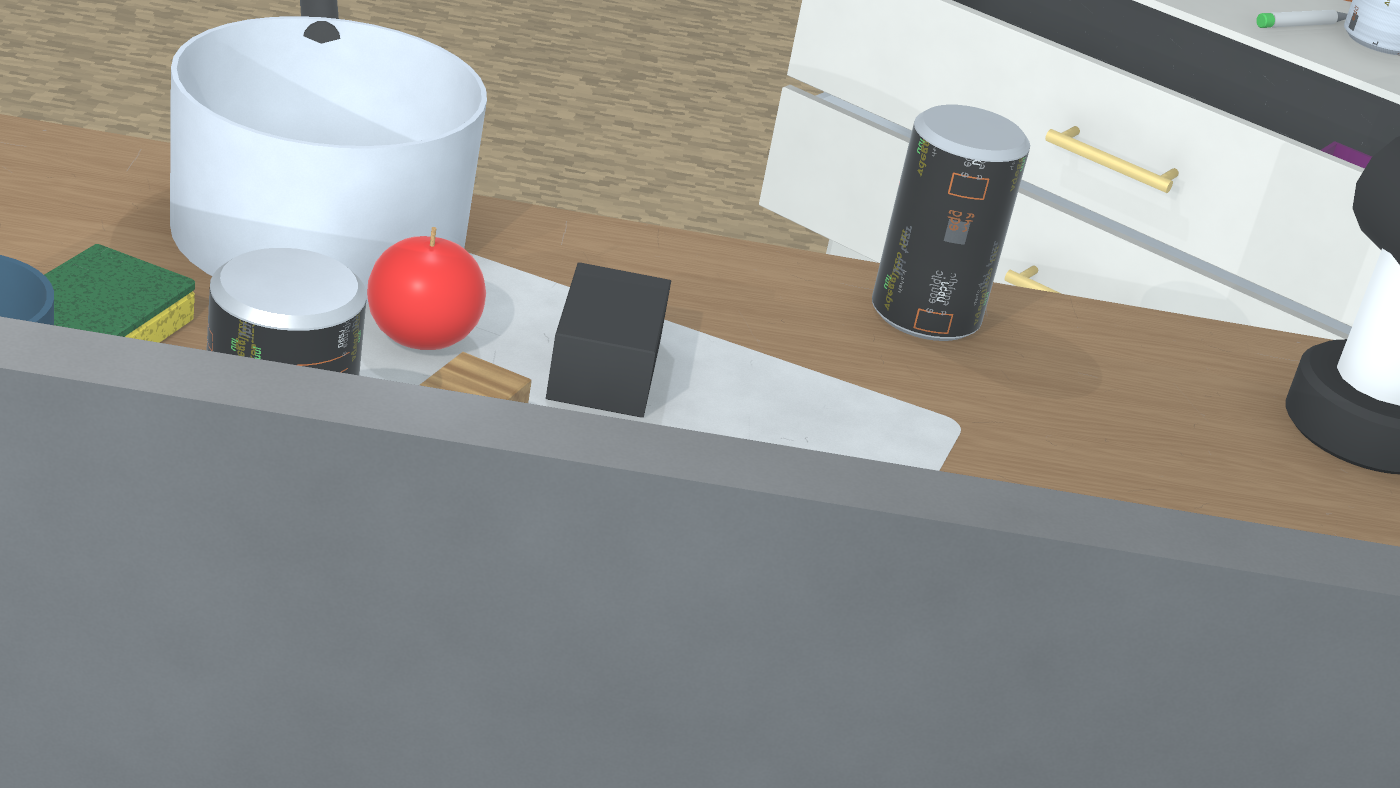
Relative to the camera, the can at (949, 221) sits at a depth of 1.148 meters.
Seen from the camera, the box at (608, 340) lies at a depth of 1.049 meters.
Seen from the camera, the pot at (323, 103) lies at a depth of 1.222 meters.
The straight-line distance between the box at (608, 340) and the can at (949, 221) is 0.220 meters.
